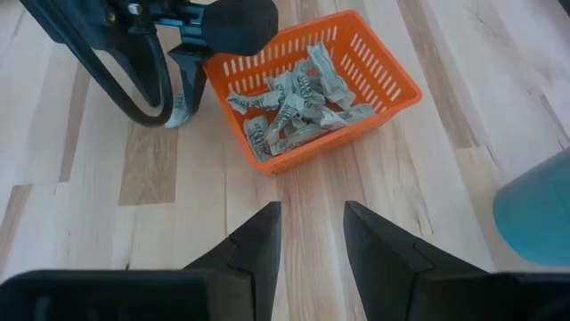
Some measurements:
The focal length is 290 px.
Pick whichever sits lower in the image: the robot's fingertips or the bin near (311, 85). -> The robot's fingertips
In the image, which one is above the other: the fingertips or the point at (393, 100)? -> The point at (393, 100)
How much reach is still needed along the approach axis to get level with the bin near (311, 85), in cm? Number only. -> 18.8
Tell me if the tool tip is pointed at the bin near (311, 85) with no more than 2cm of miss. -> No
